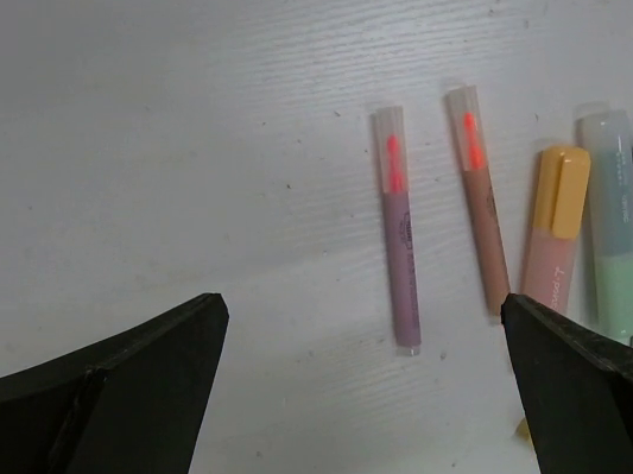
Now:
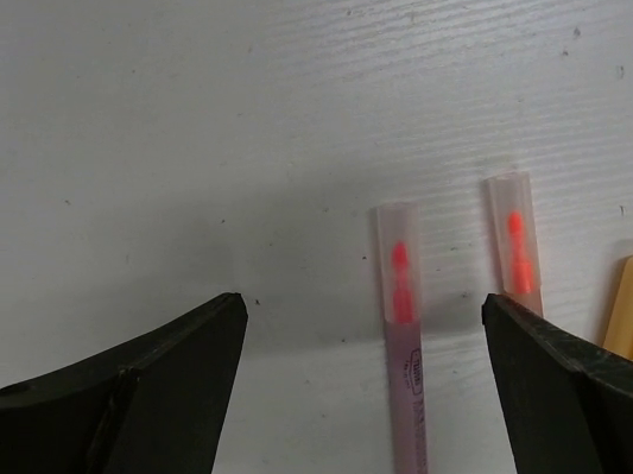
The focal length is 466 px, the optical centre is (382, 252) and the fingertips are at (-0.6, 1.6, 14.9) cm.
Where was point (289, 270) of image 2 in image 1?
[311, 159]
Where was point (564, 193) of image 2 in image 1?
[498, 104]
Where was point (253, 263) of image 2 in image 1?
[285, 154]
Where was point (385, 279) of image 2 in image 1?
[382, 164]
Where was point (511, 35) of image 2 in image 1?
out of view
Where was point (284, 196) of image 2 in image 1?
[308, 105]
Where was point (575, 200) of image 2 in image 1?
[506, 109]
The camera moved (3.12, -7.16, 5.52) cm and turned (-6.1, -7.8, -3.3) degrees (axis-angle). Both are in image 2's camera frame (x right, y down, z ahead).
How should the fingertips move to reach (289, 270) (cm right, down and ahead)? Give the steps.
Match in image 1: (311, 159)
Lens distortion: small
With the camera's turn undone = (311, 159) rotated by (6.1, 7.8, 3.3) degrees = (381, 105)
Parallax in y = 105 - 270 = -165 px
Pixels from centre = 105 - 252 = -147 px
Depth = (focal length * move down - pixels from centre * move ahead) / parallax = (466 * (-7.16) - (-147) * 5.52) / (-165) = (-3336.56 - (-811.44)) / (-165) = -2525.12 / (-165) = 15.3 cm
Right of the camera = (x - centre x) * depth / focal length = (289 - 382) * 15.3 / 466 = -3.1 cm
Down from the camera = (y - centre y) * depth / focal length = (270 - 252) * 15.3 / 466 = 0.6 cm
From the fingertips = (right, down, depth) - fingertips = (-3.1, 0.6, 15.3) - (-0.6, 1.6, 14.9) = (-2.5, -1.0, 0.4) cm
Is that point where the fingertips would close? maybe
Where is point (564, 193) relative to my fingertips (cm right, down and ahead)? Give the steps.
Match in image 1: (498, 104)
Lens distortion: small
With the camera's turn undone = (498, 104) rotated by (6.1, 7.8, 3.3) degrees = (585, 48)
Parallax in y = 48 - 193 = -145 px
Pixels from centre = 48 - 252 = -204 px
Depth = (focal length * move down - pixels from centre * move ahead) / parallax = (466 * (-7.16) - (-204) * 5.52) / (-145) = (-3336.56 - (-1126.08)) / (-145) = -2210.48 / (-145) = 15.2 cm
Right of the camera = (x - centre x) * depth / focal length = (564 - 382) * 15.2 / 466 = 5.9 cm
Down from the camera = (y - centre y) * depth / focal length = (193 - 252) * 15.2 / 466 = -1.9 cm
From the fingertips = (right, down, depth) - fingertips = (5.9, -1.9, 15.2) - (-0.6, 1.6, 14.9) = (6.5, -3.5, 0.3) cm
Is that point where the fingertips would close? no
